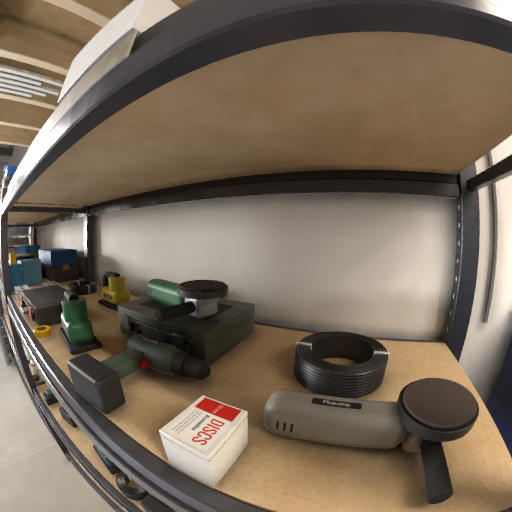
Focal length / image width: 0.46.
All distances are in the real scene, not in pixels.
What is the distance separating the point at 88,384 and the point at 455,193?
3.003ft

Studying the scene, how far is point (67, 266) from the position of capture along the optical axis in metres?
1.194

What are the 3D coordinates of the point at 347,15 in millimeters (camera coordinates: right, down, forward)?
(51, -135, 75)

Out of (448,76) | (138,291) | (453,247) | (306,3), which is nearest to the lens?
(306,3)

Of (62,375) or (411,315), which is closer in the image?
(62,375)

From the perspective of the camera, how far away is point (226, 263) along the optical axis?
836 mm

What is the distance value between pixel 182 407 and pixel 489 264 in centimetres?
87.2

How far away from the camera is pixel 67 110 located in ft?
0.625

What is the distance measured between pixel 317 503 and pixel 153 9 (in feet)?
2.379

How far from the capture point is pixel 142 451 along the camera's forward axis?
21.7 centimetres

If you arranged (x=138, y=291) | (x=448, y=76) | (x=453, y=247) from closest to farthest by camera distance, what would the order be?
(x=448, y=76) → (x=453, y=247) → (x=138, y=291)

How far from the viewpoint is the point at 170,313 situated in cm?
47.8

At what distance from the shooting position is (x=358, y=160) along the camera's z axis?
0.511 meters

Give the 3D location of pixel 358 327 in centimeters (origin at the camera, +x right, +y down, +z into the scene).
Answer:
(31.6, 22.0, 65.7)

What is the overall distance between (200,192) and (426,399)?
838mm

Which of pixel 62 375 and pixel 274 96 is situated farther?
pixel 62 375

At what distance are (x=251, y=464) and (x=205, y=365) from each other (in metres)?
0.214

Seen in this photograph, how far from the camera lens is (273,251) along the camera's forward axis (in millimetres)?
759

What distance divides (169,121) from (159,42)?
23.8cm

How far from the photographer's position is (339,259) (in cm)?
67.2

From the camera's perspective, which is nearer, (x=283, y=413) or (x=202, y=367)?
(x=283, y=413)

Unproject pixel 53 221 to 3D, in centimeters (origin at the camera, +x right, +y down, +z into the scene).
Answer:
(-180.5, -30.8, 154.0)

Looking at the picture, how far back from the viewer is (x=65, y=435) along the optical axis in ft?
1.866
